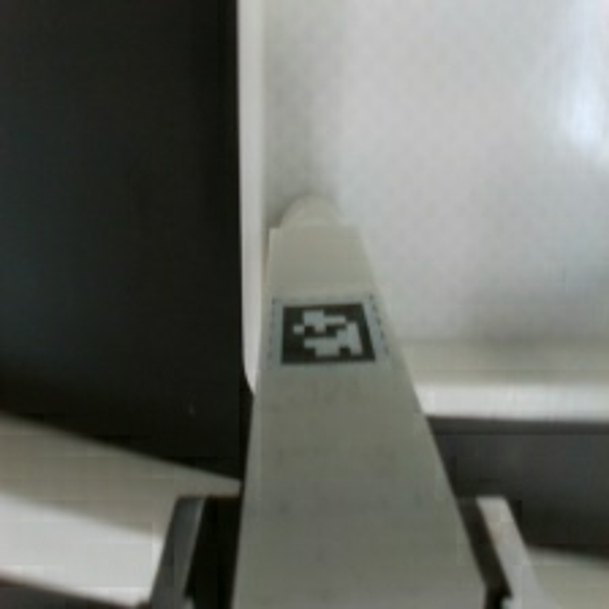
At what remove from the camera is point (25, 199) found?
0.576ft

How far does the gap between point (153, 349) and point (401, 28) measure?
126 mm

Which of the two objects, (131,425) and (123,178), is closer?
(123,178)

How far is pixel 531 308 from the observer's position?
0.597 ft

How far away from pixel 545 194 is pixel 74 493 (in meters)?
0.194

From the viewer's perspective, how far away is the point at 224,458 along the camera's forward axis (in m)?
0.197

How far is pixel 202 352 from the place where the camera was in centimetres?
18.8

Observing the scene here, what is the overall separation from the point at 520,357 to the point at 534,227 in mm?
32

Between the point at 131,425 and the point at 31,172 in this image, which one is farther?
the point at 131,425

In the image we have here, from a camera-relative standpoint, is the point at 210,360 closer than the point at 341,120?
No

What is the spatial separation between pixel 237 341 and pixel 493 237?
110mm

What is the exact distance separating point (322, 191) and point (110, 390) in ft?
0.349

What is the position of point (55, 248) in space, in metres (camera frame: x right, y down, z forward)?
(-0.105, -0.012, 0.179)

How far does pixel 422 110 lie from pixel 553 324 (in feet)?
0.255

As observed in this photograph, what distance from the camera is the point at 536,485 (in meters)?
0.200

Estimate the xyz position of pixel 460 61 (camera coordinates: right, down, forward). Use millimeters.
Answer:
(58, -51, 164)

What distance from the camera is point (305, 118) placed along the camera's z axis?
6.62 inches

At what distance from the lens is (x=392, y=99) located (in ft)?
0.547

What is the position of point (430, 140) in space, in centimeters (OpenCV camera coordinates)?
(4.8, -3.5, 17.0)

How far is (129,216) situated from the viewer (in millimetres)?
177

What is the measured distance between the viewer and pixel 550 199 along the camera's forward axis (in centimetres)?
17.4
